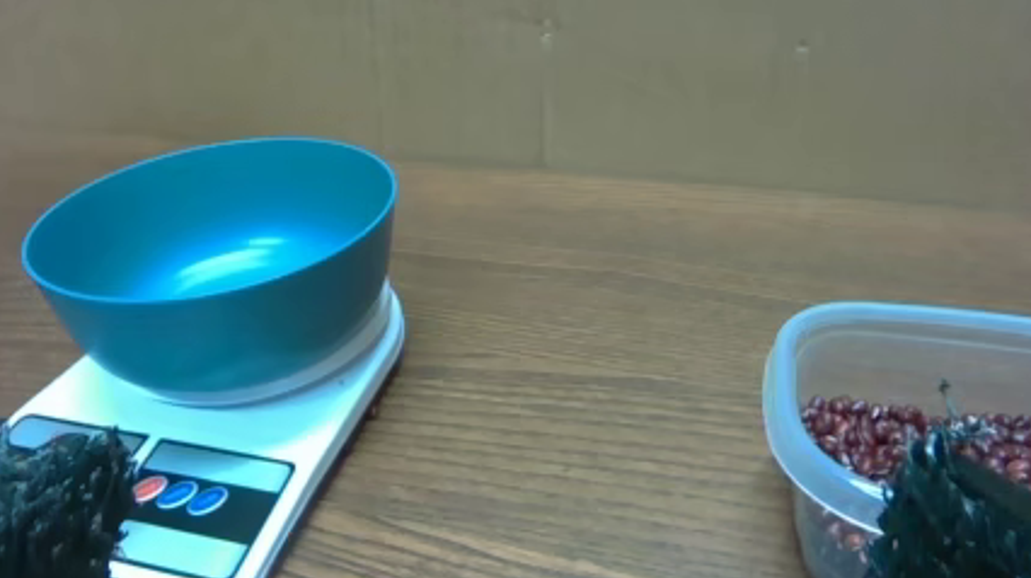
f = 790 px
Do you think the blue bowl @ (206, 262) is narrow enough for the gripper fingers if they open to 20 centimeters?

yes

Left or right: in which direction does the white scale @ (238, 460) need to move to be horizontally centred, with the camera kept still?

right

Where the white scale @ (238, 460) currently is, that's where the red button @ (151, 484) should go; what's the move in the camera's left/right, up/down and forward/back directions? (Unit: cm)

right: 3.3, up: 0.7, forward: 0.8

